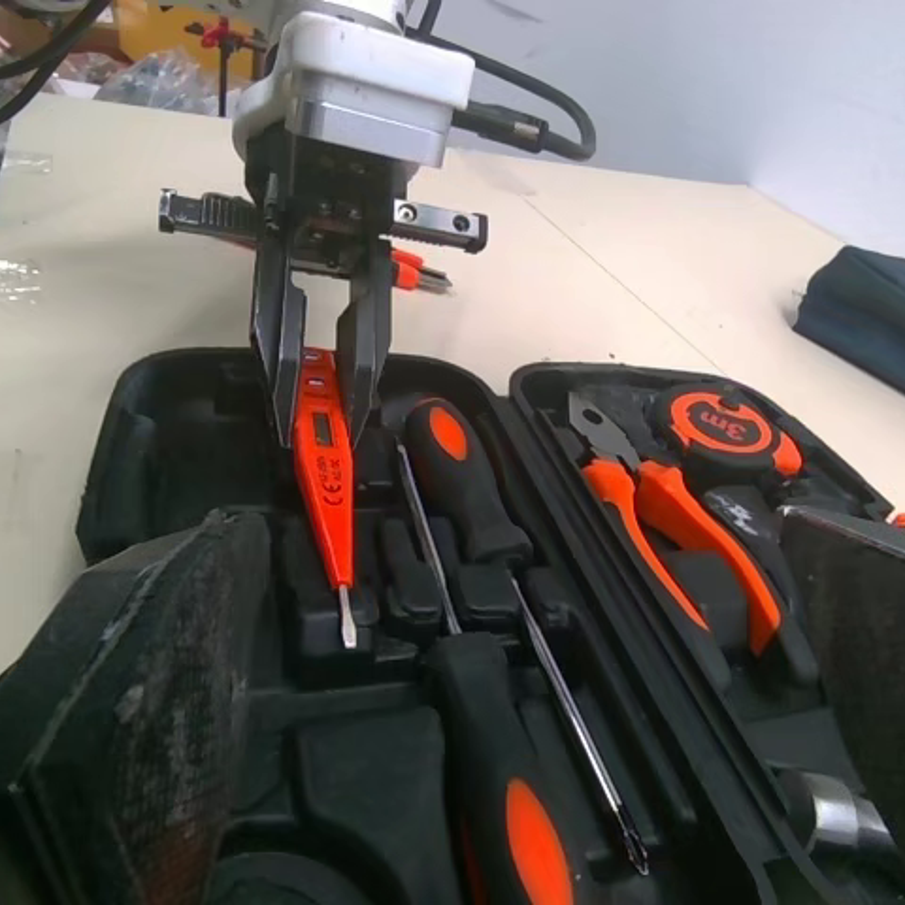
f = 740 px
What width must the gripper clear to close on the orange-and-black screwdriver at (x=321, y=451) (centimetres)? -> about 1.4 centimetres
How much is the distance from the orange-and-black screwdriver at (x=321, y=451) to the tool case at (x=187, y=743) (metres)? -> about 0.172 metres
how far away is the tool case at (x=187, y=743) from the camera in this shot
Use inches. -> about 2.7 inches
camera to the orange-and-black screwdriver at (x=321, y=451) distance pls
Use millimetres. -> about 237 millimetres
